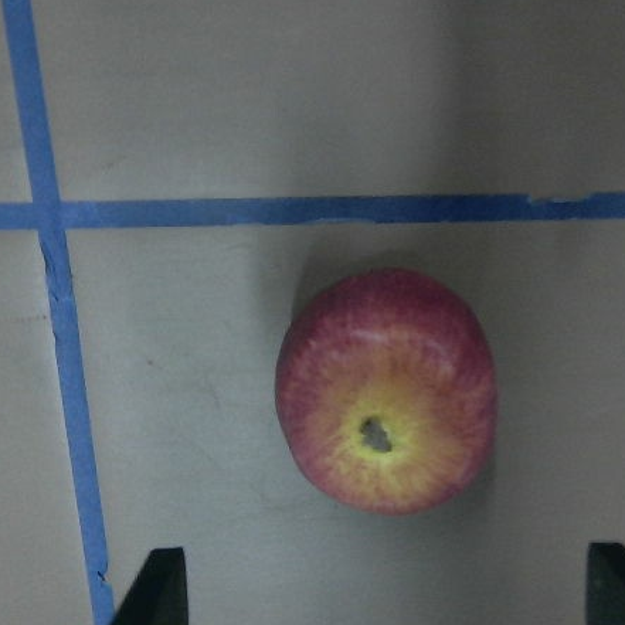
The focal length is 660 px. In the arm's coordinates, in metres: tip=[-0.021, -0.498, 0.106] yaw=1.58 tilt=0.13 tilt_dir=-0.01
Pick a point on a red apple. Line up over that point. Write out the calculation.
Red apple: pixel (387, 390)
Going straight down, the gripper lands at: (372, 478)
Gap right in the picture ≈ 0.005 m
Gap up in the picture ≈ 0.029 m
Picture right, in the arm's axes = (cos(yaw), sin(yaw)) = (cos(1.58), sin(1.58)) = (-0.009, 1.000)
Picture up, in the arm's axes = (-sin(yaw), cos(yaw)) = (-1.000, -0.009)
Move = gap right × picture right + gap up × picture up = 0.005 × (-0.009, 1.000) + 0.029 × (-1.000, -0.009) = (-0.029, 0.005) m
Goal = tip + move = (-0.021, -0.498) + (-0.029, 0.005) = (-0.050, -0.493) m
Distance to move = √((-0.029)² + 0.005²) = 0.029 m
Lined up already (within 0.02 m)? 0.029 ≥ 0.02, so no
